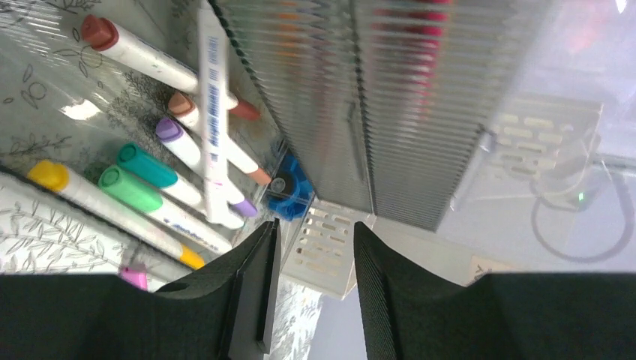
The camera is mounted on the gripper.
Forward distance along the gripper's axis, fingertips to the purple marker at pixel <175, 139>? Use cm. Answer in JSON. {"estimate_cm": 4.0}
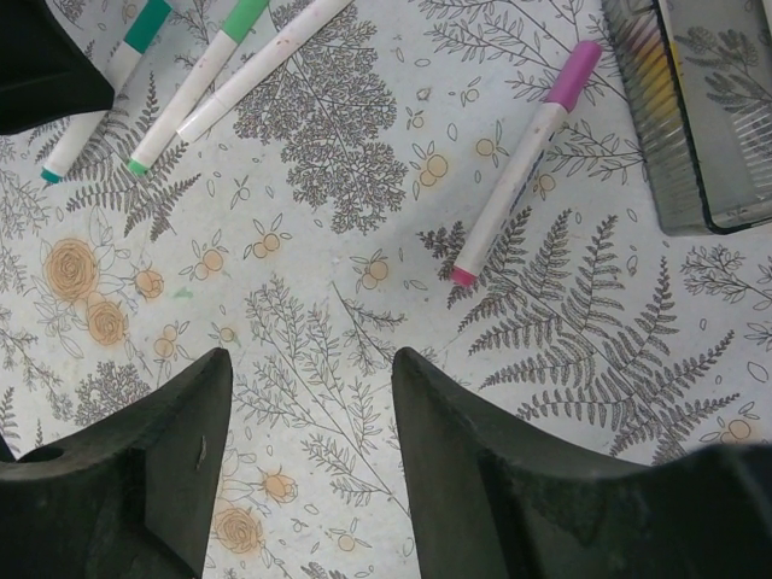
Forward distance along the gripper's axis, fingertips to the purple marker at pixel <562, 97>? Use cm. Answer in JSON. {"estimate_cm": 13.9}
